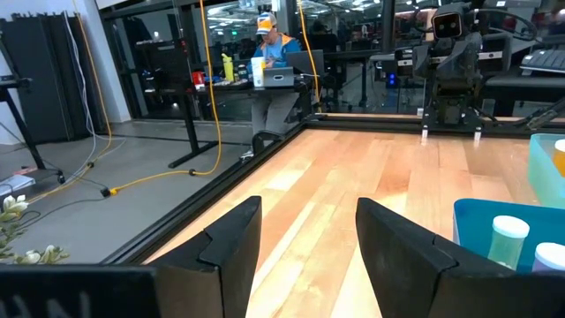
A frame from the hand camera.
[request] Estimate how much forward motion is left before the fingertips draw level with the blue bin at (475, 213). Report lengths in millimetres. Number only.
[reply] 165
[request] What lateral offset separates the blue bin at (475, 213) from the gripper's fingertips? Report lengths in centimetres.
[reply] 19 right
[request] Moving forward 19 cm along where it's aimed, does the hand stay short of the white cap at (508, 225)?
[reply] No
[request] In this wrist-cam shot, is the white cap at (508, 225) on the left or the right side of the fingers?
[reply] right
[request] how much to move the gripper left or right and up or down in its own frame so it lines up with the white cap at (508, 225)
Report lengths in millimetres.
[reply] 188 right; 83 down
